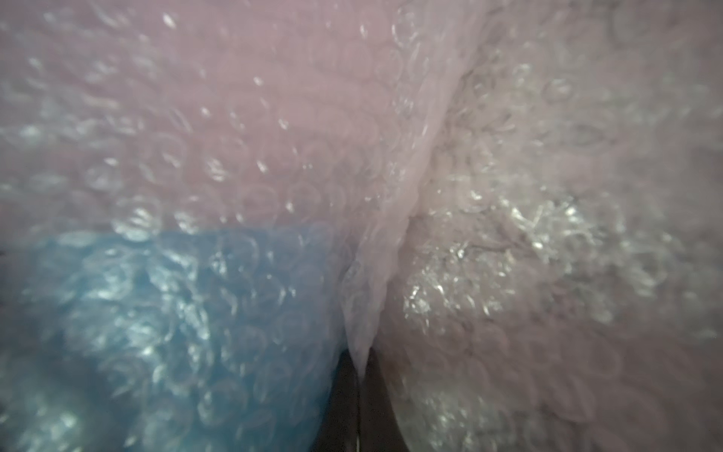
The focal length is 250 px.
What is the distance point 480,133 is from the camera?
0.074 meters

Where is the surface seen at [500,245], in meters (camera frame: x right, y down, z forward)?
(0.040, 0.006, 0.071)

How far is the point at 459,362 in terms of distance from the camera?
7.8cm

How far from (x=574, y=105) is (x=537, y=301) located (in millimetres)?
46

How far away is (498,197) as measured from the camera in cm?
7.2

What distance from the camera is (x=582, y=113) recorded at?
2.39 inches

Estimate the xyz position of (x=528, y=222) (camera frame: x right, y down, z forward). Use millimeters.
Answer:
(46, 0, 67)

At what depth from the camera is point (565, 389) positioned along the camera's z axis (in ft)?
0.206

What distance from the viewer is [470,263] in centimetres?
7.6

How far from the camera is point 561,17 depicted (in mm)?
63

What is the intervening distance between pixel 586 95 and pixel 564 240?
3.3 centimetres

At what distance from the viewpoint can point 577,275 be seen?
0.202 feet

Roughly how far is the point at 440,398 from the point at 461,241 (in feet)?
0.159

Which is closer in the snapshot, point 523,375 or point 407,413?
point 523,375

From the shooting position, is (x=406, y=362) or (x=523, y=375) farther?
(x=406, y=362)

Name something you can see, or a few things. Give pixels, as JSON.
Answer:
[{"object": "goblet", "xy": [156, 312]}]
